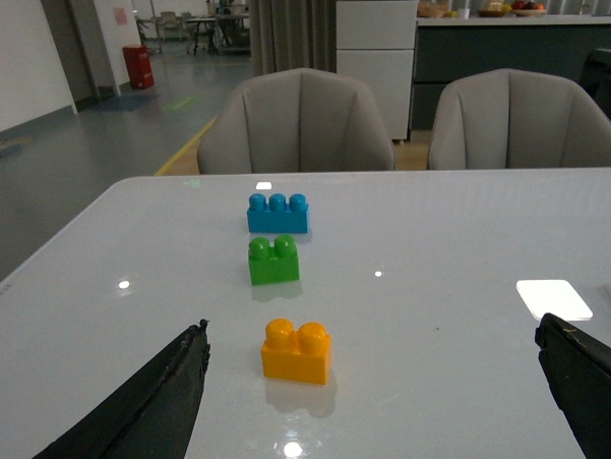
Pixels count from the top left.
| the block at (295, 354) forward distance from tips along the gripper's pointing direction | 19.7 cm |
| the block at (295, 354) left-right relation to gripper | Left |
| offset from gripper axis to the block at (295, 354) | 3.7 cm left / 22.1 cm down |
